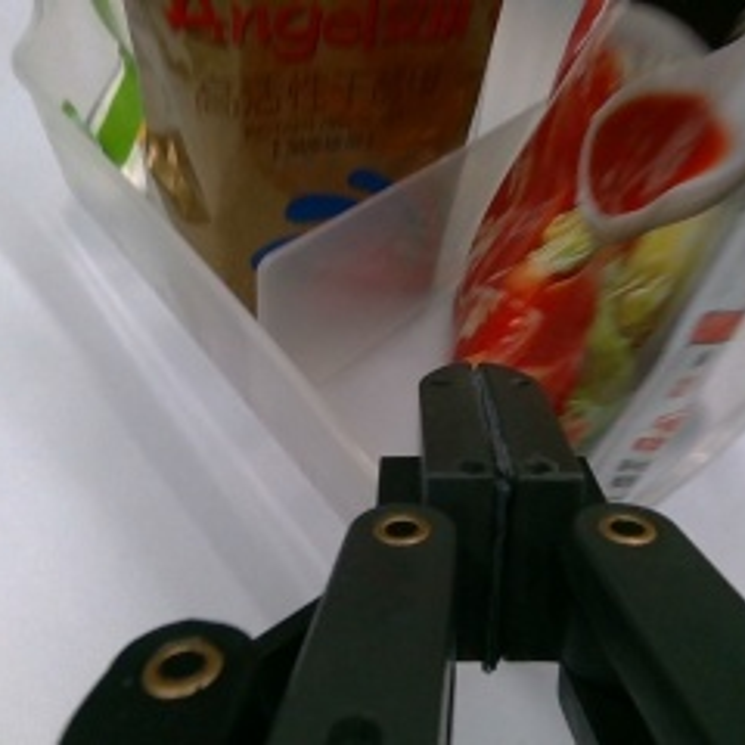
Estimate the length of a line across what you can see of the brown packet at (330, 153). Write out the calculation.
True span ≈ 7.4 cm
Edges: (147, 153), (445, 153)
Span in the image = 445 - 147 = 298 px
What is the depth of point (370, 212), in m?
0.165
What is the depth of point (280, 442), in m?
0.187
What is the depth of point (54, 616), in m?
0.155
